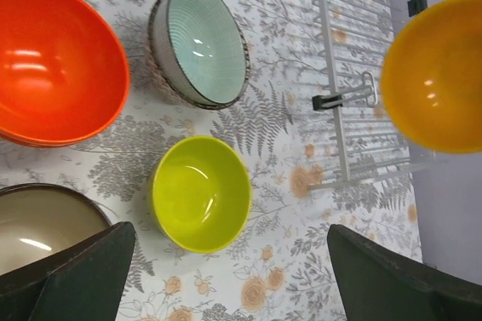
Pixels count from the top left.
Query: Project the fingertip-to-yellow-orange bowl located at [447, 80] vector onto the approach axis: how long is it?
Result: 15.5 centimetres
Query: Does reaching the yellow-orange bowl located at [447, 80] mean moving the hand left or right?
Result: Right
Query: Quick sanity check: is the lime green bowl located at [199, 197] closer than 10 centimetres to the end effector tips? True or false?
Result: False
